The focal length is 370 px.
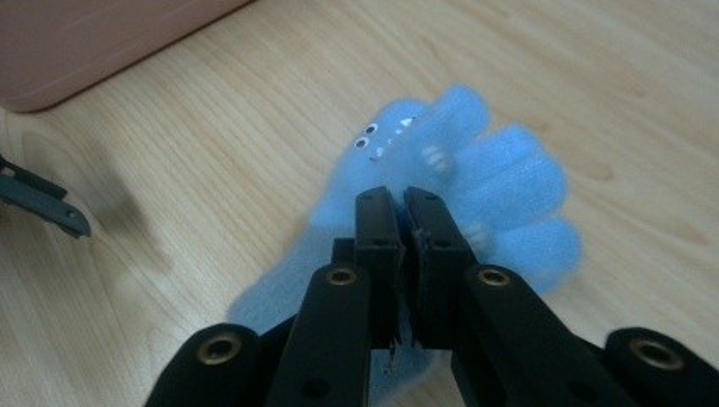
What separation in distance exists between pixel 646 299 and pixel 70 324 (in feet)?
0.87

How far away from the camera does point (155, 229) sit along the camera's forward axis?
188 millimetres

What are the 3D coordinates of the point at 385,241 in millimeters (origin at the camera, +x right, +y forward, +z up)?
(6, 80, -8)

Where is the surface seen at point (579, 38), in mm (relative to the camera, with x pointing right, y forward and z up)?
(145, 241, 109)

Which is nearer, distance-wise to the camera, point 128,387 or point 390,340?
point 390,340

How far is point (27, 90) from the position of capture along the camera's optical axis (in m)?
0.21

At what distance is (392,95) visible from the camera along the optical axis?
22.2 cm

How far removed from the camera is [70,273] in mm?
179

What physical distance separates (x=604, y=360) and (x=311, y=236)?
0.454 ft

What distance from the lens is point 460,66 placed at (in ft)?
0.76

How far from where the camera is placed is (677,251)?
0.582 ft

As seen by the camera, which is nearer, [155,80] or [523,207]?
[523,207]

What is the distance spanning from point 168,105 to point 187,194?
6.4 cm

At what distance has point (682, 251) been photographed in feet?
0.58

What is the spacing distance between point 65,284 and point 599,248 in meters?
0.26

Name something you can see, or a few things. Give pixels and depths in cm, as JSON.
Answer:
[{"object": "blue glove", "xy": [507, 178], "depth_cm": 17.2}]

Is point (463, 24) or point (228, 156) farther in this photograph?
point (463, 24)

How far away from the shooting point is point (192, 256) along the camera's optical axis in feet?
0.60
